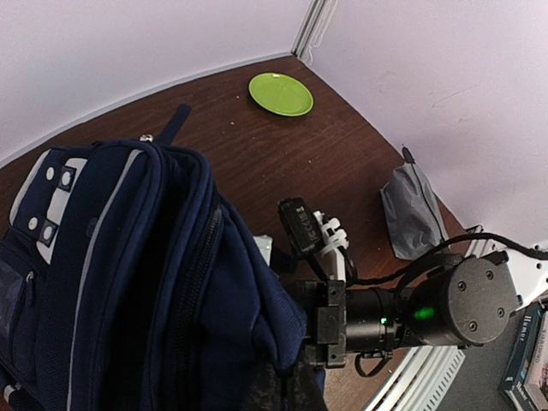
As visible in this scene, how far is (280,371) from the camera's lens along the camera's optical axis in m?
0.078

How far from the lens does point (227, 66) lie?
64.3 centimetres

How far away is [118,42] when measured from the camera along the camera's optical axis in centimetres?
40.2

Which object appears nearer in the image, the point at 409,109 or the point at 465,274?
the point at 465,274

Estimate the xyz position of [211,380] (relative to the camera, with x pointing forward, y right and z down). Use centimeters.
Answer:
(9.8, -2.7, 6.5)

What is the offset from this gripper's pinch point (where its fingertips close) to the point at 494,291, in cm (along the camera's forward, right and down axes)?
(5.8, 14.0, -0.2)

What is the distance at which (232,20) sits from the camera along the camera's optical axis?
1.784ft

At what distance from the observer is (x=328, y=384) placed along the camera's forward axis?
1.227 feet

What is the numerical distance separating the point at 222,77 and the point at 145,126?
23.1 cm

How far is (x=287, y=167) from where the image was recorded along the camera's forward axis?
0.540m

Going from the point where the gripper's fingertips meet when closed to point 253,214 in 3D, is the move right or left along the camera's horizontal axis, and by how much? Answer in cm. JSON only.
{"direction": "left", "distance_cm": 4.7}

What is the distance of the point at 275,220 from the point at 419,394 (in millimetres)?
403

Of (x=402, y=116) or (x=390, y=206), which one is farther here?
(x=402, y=116)

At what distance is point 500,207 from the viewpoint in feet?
1.932

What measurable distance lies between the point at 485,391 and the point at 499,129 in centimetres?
58.1

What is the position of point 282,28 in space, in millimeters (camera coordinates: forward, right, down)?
(666, 2, -498)

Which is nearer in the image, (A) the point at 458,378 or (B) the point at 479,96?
(A) the point at 458,378

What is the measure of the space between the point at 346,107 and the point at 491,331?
65.7cm

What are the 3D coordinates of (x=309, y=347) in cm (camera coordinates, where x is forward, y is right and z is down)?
(19.1, 2.0, 9.5)

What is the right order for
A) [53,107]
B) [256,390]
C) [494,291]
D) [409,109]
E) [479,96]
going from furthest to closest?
[409,109] → [479,96] → [53,107] → [494,291] → [256,390]

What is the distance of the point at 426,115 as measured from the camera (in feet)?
2.073

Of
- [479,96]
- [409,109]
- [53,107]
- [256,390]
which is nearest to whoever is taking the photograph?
[256,390]

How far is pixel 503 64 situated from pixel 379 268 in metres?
0.511

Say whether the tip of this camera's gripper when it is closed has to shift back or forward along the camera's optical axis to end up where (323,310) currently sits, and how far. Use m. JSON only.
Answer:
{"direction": "forward", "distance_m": 0.097}

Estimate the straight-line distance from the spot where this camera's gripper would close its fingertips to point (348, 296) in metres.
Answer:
0.144

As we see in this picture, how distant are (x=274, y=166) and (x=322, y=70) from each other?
450mm

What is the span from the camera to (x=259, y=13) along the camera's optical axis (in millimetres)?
571
